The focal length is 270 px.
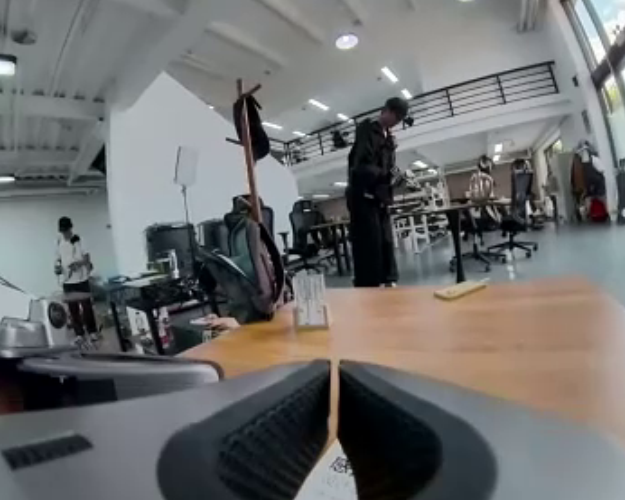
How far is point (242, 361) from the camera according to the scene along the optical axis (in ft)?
1.922

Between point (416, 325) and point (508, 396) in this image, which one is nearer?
point (508, 396)

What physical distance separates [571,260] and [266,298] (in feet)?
9.384

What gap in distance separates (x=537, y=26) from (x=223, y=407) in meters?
6.981

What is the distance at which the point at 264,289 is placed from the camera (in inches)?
38.44

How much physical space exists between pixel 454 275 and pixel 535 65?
480.5cm

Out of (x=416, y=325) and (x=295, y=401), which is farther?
(x=416, y=325)

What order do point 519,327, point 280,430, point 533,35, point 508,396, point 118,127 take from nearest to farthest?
1. point 280,430
2. point 508,396
3. point 519,327
4. point 118,127
5. point 533,35

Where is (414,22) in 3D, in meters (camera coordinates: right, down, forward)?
(2.045, -4.674, 4.300)

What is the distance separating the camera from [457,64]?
4.435 m

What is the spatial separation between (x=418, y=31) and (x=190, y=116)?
15.714 ft

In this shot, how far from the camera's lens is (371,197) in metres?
1.910

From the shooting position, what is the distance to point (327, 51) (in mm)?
4913

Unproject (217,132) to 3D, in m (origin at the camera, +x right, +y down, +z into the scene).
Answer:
(-1.551, -1.868, 4.069)

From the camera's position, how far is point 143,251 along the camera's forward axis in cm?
289.3

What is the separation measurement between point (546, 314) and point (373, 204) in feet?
5.050

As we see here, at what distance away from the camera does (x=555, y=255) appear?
7.529 ft

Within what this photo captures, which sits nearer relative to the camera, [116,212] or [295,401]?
[295,401]

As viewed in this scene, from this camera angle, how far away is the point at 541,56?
3.517 m

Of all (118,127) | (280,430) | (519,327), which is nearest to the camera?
(280,430)

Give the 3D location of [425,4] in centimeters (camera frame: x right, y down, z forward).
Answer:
(213.6, -477.0, 385.2)

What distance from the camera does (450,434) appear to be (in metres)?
0.054

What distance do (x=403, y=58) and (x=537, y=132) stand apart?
3280 millimetres
